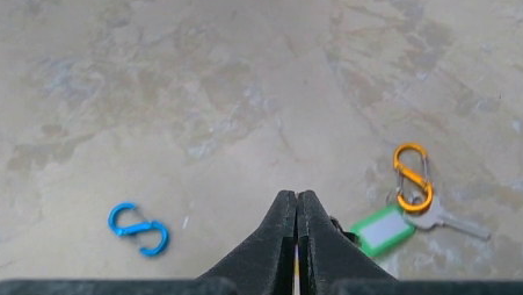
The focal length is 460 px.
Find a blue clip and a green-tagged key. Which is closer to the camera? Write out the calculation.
Blue clip: pixel (151, 225), depth ≈ 31.4 cm
Green-tagged key: pixel (383, 229), depth ≈ 28.3 cm
Depths: 28.3 < 31.4
Answer: green-tagged key
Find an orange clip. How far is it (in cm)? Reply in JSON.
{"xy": [422, 182], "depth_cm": 29.3}
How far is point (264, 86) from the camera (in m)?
0.362
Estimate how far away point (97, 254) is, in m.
0.315
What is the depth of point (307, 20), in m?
0.388
